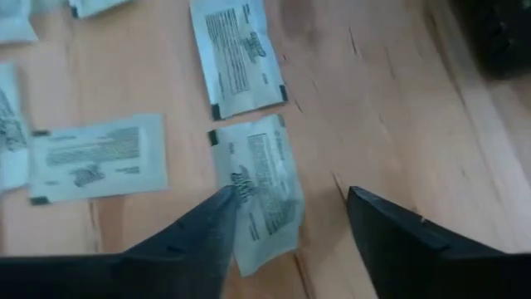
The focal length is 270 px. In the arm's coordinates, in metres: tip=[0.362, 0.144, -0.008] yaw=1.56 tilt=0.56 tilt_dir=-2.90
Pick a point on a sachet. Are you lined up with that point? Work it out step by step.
Sachet: at (241, 178)
Going straight down, the gripper lands at: (295, 196)
Error right in the picture ≈ -0.022 m
Error up in the picture ≈ 0.008 m
Picture right, in the arm's axes = (cos(yaw), sin(yaw)) = (cos(1.56), sin(1.56)) = (0.011, 1.000)
Picture up, in the arm's axes = (-sin(yaw), cos(yaw)) = (-1.000, 0.011)
Move = error right · picture right + error up · picture up = -0.022 · (0.011, 1.000) + 0.008 · (-1.000, 0.011) = (-0.008, -0.022) m
Target = tip + move = (0.362, 0.144) + (-0.008, -0.022) = (0.354, 0.122) m
Distance to move = √((-0.008)² + (-0.022)²) = 0.023 m
Lined up (within 0.02 m)? 0.023 ≥ 0.02, so no
